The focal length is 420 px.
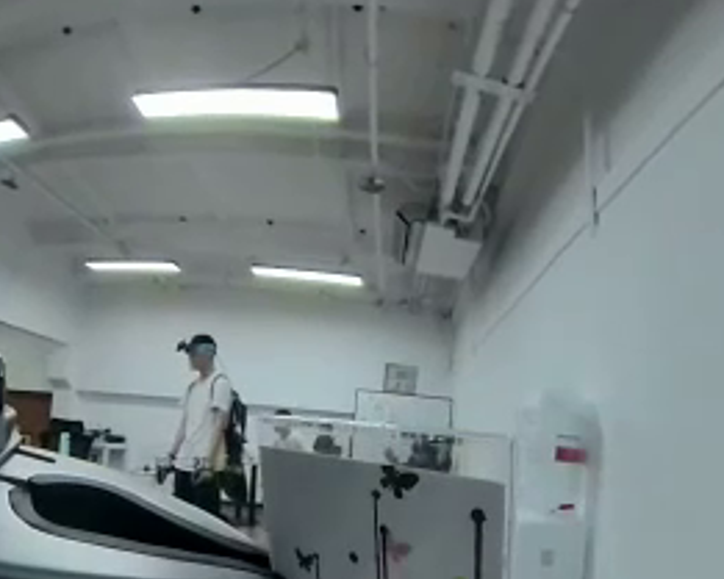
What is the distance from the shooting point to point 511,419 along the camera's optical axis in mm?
2306

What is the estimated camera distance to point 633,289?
3.985ft

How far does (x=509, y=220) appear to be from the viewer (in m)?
3.19

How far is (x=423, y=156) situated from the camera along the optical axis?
11.399 feet

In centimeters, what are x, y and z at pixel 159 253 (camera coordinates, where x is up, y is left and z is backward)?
(53.6, 250.1, -551.7)

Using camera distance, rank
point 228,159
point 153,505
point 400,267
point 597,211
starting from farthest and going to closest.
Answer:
point 400,267 → point 228,159 → point 597,211 → point 153,505

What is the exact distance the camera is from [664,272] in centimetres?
105.8

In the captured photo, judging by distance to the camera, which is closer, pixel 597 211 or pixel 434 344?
pixel 597 211

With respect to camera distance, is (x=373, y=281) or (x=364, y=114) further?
(x=373, y=281)

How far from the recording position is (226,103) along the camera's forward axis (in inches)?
96.67

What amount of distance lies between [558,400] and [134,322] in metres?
5.83

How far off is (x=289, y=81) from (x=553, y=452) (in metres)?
3.01

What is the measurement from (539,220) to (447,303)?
2844mm

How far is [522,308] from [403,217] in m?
1.32

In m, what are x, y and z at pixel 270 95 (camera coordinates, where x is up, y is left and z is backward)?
(1.028, 0.501, -2.376)

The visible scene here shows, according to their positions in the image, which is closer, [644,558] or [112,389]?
[644,558]

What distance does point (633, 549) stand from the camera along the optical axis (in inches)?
33.37

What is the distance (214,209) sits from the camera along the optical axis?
15.390 feet

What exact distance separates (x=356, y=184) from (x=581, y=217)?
96.19 inches

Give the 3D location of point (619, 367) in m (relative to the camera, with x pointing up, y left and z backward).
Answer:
(-0.212, -0.836, -1.202)

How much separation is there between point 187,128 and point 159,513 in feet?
13.21

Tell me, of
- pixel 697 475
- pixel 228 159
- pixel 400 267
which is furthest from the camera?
pixel 400 267

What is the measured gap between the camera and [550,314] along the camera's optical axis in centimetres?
196.9
